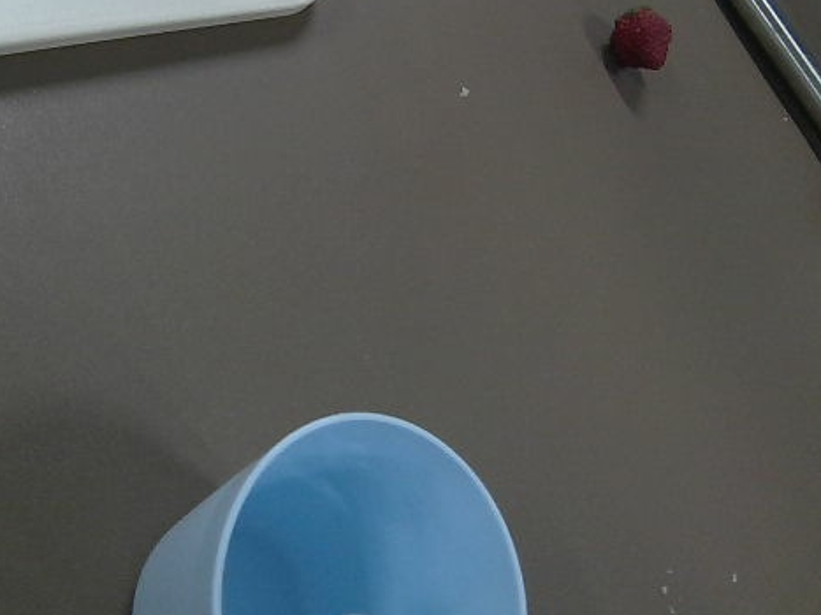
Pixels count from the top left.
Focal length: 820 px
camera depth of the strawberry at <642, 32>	17in.
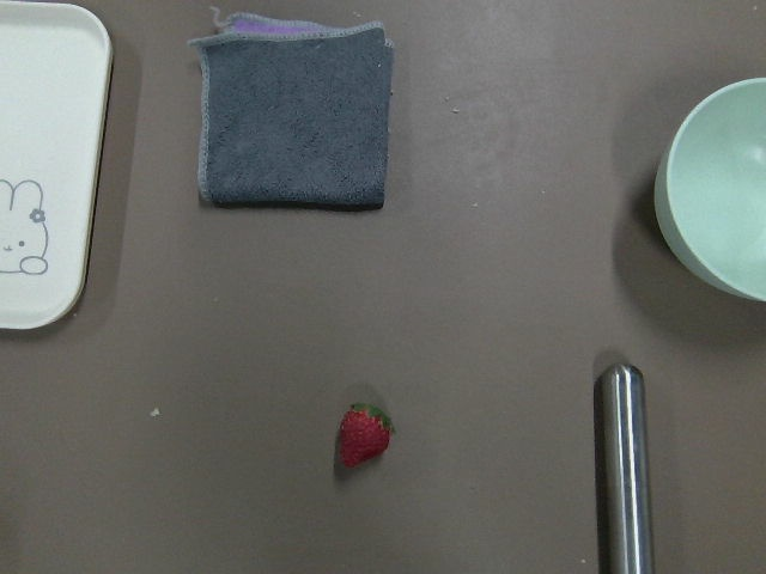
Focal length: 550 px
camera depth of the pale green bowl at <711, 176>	14in.
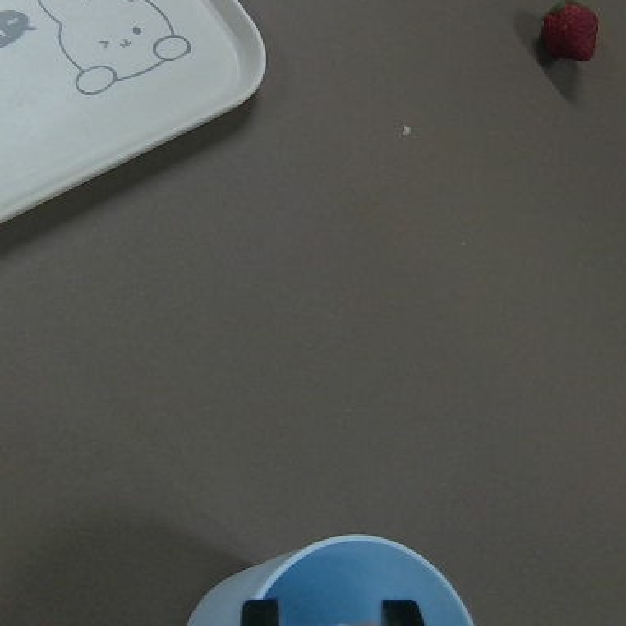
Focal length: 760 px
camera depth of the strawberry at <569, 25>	17in.
